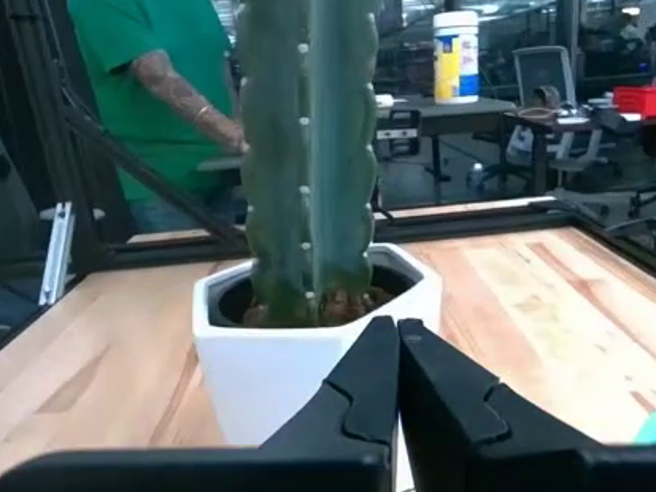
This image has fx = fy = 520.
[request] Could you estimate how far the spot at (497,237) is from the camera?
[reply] The picture puts the spot at (497,237) at a depth of 75.3cm.
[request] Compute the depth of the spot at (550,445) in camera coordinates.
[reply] Relative to the camera, the spot at (550,445) sits at a depth of 5.4cm.
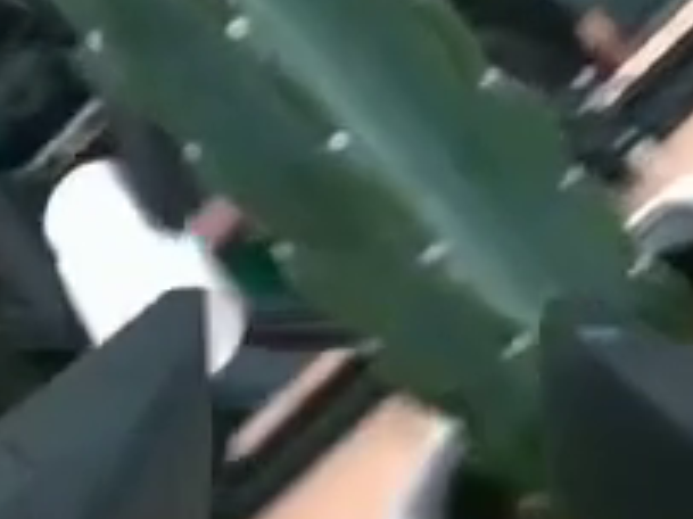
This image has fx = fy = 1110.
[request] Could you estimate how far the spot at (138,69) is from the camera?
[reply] The picture puts the spot at (138,69) at a depth of 23.4cm.
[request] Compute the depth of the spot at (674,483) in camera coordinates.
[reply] Relative to the camera, the spot at (674,483) sits at a depth of 8.0cm.
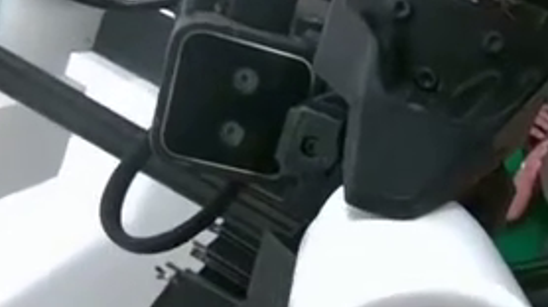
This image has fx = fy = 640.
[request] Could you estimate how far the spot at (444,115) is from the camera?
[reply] The picture puts the spot at (444,115) at a depth of 13.9cm.
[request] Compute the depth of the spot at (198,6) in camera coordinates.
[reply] Relative to the camera, the spot at (198,6) sits at a depth of 22.2cm.
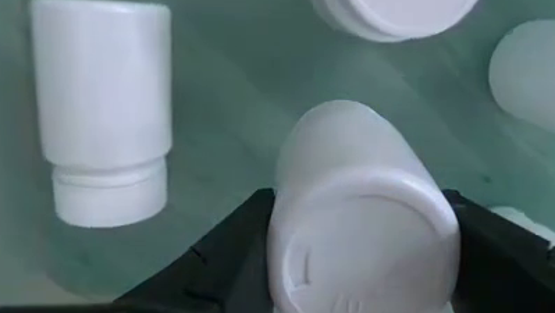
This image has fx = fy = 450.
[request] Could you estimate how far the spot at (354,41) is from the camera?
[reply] The picture puts the spot at (354,41) at a depth of 16.9cm.
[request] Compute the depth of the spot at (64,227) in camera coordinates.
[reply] Relative to the camera, the spot at (64,227) sits at a depth of 18.9cm.
